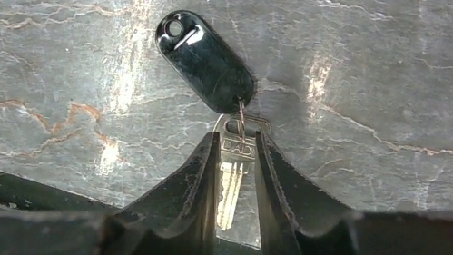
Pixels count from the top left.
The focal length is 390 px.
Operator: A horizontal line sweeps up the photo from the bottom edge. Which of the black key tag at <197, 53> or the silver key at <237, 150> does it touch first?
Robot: the silver key
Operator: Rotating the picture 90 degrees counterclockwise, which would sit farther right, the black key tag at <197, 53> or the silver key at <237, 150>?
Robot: the silver key
